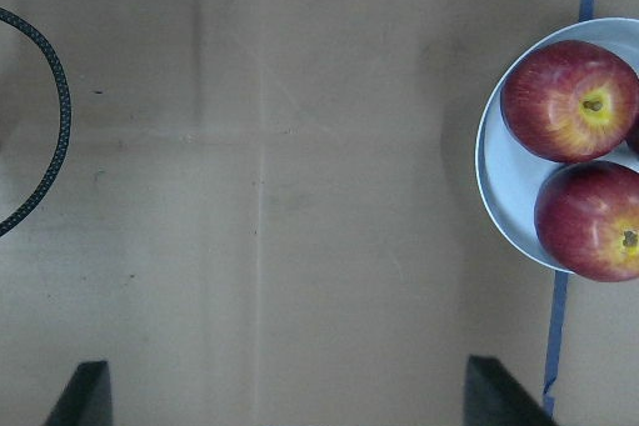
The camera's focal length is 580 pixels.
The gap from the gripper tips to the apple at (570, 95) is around 28.7 cm.
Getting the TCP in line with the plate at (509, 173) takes 18.1 cm right and 2.2 cm up.
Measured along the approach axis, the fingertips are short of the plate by 26.5 cm.
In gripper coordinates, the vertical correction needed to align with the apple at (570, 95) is 7.7 cm up.
